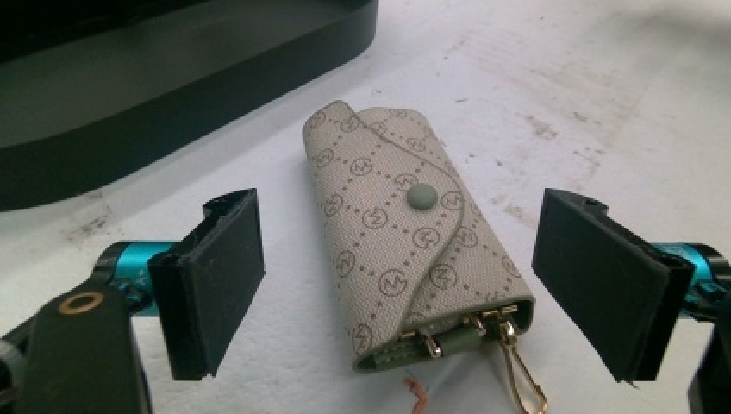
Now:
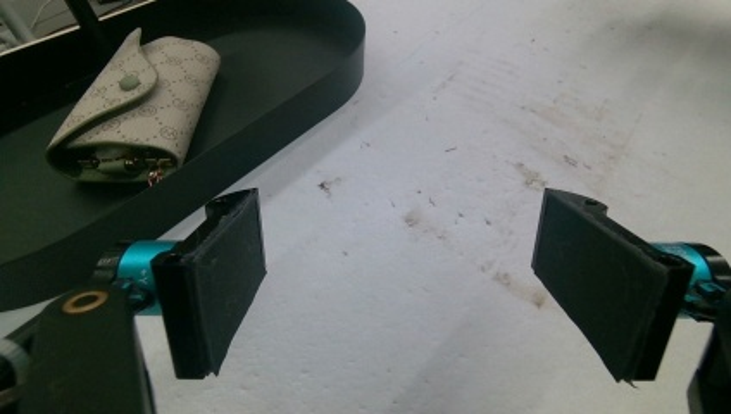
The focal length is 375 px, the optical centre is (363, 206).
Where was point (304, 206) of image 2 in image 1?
hidden
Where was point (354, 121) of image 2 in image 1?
[365, 72]
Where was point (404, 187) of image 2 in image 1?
hidden
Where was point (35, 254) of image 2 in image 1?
[38, 147]
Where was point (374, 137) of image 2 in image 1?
[386, 85]
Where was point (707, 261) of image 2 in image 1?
on the gripper
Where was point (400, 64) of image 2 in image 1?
[412, 29]
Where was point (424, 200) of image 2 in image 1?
hidden
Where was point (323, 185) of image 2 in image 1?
hidden
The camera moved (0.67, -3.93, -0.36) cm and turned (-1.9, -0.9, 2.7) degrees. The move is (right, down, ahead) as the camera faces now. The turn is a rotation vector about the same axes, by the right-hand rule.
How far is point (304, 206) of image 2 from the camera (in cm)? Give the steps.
In image 1: hidden, so can't triangulate
Depth by eye ~ 19.2 cm
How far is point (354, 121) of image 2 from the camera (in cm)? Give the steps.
In image 1: (365, 72)
Lens distortion: small
With the camera's turn undone = (365, 72) rotated by (1.9, 0.9, -2.7) degrees = (364, 58)
Shift in y = 58 - 121 = -63 px
Pixels from centre = 58 - 206 = -148 px
Depth = (focal length * move down - pixels from centre * move ahead) / shift = (375 * (-3.93) - (-148) * (-0.36)) / (-63) = (-1473.75 - 53.28) / (-63) = -1527.03 / (-63) = 24.2 cm
